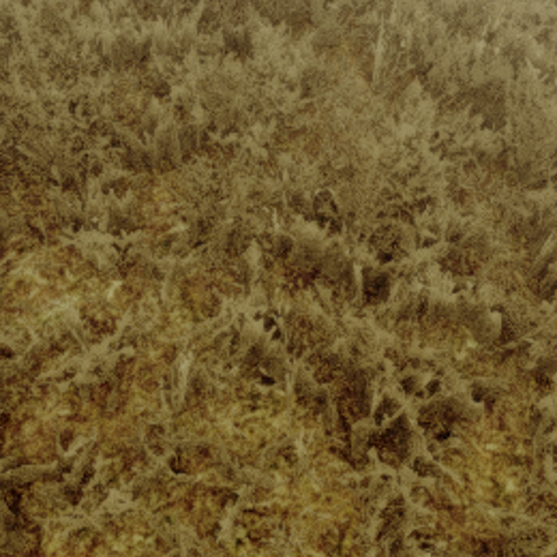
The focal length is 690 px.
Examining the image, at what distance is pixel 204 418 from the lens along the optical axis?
3.23m

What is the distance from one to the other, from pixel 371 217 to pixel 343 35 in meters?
1.32

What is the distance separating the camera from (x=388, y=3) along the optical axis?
4.32m

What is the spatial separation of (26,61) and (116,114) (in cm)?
71

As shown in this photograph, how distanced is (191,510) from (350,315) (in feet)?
3.40

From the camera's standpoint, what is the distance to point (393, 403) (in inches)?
123

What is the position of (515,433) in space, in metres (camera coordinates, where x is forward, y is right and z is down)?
(3.38, 1.16, 0.74)

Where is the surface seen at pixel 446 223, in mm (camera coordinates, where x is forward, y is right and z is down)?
(3516, 880, -294)

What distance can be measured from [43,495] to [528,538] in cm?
212

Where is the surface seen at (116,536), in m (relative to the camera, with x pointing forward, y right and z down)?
(2.97, -0.66, 1.04)

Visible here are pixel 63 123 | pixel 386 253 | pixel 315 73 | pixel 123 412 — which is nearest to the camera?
pixel 123 412

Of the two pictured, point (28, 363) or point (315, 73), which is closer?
point (28, 363)

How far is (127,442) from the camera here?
3.11m

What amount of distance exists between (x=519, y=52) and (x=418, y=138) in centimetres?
121

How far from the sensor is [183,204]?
3535 mm

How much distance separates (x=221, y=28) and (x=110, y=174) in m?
1.20

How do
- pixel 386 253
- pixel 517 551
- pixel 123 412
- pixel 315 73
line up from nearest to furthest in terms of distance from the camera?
1. pixel 517 551
2. pixel 123 412
3. pixel 386 253
4. pixel 315 73

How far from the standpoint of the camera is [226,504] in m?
3.07

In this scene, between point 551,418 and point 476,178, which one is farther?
point 476,178

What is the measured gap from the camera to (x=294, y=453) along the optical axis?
3209 millimetres

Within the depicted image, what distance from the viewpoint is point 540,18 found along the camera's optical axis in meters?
4.43

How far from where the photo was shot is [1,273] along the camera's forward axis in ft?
11.3
